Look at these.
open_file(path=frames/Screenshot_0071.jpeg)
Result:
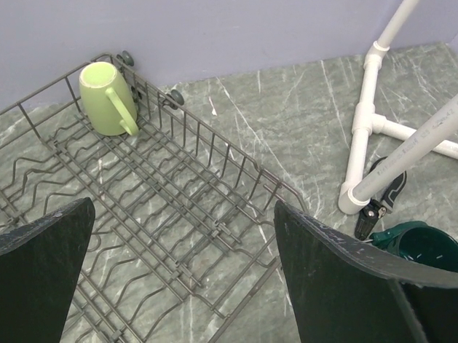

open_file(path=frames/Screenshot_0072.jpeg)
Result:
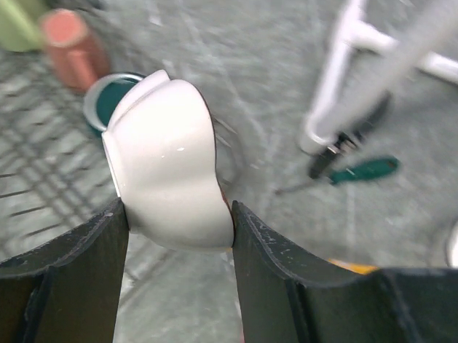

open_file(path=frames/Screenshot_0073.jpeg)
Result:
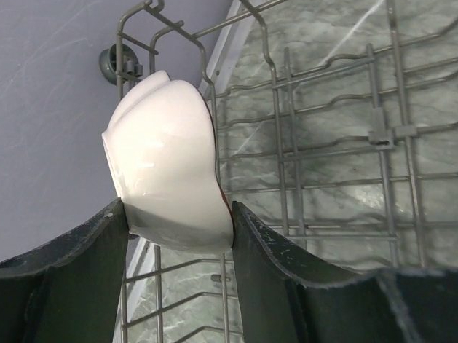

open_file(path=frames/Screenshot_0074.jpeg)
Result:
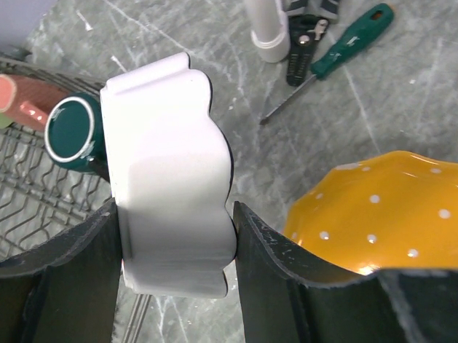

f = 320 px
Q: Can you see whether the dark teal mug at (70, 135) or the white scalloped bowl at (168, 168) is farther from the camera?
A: the dark teal mug
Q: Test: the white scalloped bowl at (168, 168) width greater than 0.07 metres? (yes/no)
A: no
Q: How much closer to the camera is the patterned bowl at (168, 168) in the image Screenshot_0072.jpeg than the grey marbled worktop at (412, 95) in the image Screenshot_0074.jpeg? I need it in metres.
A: 0.173 metres
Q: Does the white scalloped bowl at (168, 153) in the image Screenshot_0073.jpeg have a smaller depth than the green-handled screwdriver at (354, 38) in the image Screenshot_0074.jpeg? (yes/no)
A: yes
